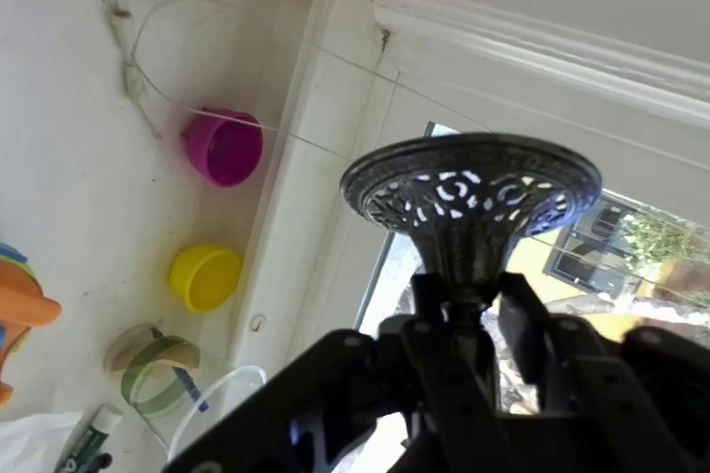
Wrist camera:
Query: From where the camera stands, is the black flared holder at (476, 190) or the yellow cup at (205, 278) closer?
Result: black flared holder
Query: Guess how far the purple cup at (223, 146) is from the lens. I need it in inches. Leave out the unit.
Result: 15.4
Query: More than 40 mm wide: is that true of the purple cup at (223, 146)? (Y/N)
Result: Y
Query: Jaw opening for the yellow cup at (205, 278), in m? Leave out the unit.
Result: 0.059
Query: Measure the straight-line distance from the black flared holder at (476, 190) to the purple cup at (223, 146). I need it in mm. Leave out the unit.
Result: 296
